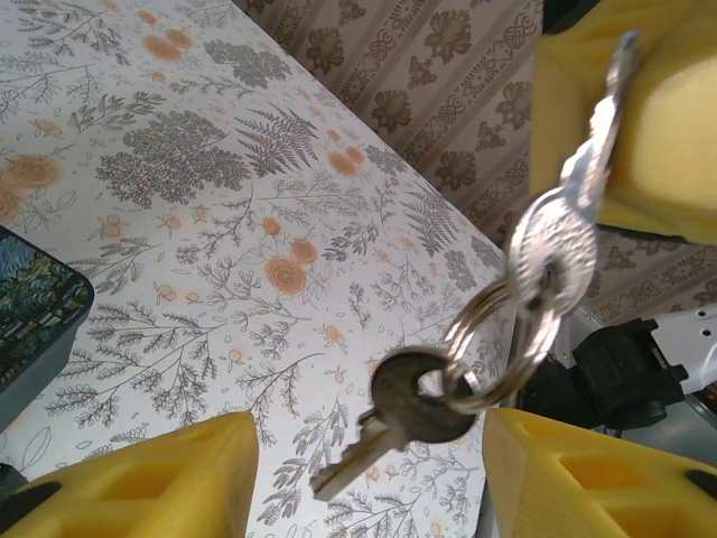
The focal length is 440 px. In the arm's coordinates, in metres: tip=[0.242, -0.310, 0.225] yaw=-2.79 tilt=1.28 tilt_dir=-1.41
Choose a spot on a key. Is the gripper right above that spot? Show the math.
Key: at (585, 168)
Going straight down, the gripper lands: below the picture
Offset right in the picture: about -0.005 m
Offset up in the picture: about 0.012 m
Picture right, in the arm's axes = (cos(yaw), sin(yaw)) = (cos(-2.79), sin(-2.79)) = (-0.939, -0.344)
Picture up, in the arm's axes = (-sin(yaw), cos(yaw)) = (0.344, -0.939)
Move = offset right * picture right + offset up * picture up = -0.005 * (-0.939, -0.344) + 0.012 * (0.344, -0.939) = (0.009, -0.010) m
Goal = tip + move = (0.242, -0.310) + (0.009, -0.010) = (0.251, -0.320) m
Length of the move = sqrt(0.009^2 + (-0.010)^2) = 0.013 m
Lined up (within 0.02 m)? 0.013 < 0.02, so yes
